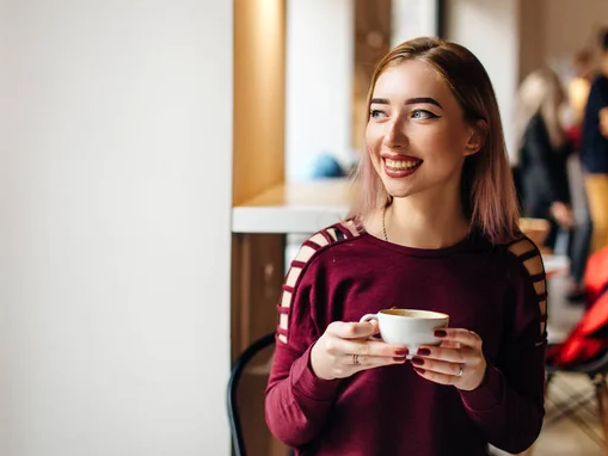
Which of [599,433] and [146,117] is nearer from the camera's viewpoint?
[146,117]

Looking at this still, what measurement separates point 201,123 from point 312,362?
0.60 m

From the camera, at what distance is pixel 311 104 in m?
8.20

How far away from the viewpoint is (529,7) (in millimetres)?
8251

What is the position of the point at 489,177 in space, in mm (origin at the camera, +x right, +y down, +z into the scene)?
(277, -76, 1394)

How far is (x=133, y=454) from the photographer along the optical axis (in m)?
1.79

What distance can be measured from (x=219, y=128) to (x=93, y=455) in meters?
0.68

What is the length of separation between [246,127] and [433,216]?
2.33 feet

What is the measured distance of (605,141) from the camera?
482cm

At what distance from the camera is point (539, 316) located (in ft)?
4.60

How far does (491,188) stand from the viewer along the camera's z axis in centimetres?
139

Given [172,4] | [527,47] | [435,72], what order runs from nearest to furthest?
1. [435,72]
2. [172,4]
3. [527,47]

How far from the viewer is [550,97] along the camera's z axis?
15.9ft

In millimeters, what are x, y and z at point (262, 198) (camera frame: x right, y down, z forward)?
(-93, -65, 2071)

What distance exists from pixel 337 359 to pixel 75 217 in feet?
2.39

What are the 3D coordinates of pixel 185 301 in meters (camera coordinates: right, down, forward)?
(-0.22, 0.14, 1.75)

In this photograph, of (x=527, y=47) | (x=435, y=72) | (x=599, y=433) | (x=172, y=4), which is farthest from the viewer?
(x=527, y=47)

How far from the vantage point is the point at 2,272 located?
1767 mm

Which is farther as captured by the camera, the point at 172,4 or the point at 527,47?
the point at 527,47

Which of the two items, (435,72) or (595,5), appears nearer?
(435,72)

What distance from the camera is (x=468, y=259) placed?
138cm

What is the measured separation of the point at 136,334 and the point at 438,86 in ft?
2.61

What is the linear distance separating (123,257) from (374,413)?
0.63m
